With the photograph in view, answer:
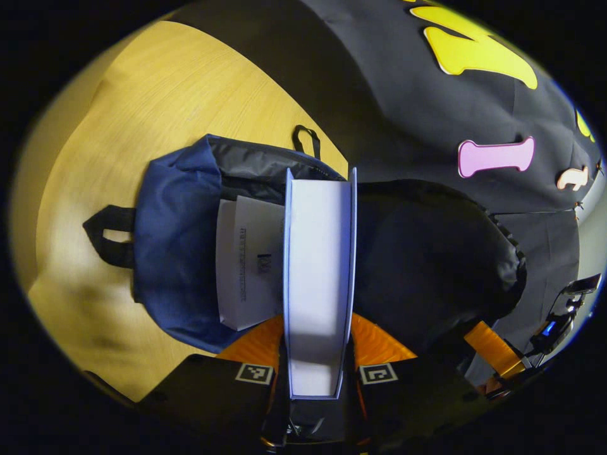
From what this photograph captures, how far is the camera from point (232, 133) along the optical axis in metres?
0.24

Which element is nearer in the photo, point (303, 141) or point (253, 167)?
point (253, 167)

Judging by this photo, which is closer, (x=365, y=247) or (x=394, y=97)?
(x=365, y=247)

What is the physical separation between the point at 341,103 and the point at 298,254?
41.6cm

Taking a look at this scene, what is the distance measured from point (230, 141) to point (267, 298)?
0.21m

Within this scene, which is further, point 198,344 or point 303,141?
point 303,141

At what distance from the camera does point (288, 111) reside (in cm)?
34.1

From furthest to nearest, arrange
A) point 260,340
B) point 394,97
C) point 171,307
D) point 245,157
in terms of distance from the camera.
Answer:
point 394,97
point 245,157
point 171,307
point 260,340

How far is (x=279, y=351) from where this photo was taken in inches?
3.51

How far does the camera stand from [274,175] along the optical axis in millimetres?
249

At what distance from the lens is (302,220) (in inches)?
4.36

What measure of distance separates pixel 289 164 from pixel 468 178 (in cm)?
51.9

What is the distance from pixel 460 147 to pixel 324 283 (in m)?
0.51

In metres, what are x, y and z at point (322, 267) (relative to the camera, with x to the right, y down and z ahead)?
(0.010, 0.025, 0.108)

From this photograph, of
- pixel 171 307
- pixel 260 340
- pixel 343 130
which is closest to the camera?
pixel 260 340

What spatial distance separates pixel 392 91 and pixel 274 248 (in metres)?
0.40

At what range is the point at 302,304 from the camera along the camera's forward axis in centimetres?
10.8

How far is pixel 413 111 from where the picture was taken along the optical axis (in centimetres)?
31.2

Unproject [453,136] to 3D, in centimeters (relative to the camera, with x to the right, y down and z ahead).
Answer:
(34.0, -24.2, 32.7)

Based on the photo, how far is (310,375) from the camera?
0.342 feet

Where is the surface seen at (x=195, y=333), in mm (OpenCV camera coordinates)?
(-119, 127, 166)

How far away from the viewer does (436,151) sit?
1.280ft

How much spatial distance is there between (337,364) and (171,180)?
21.9 centimetres
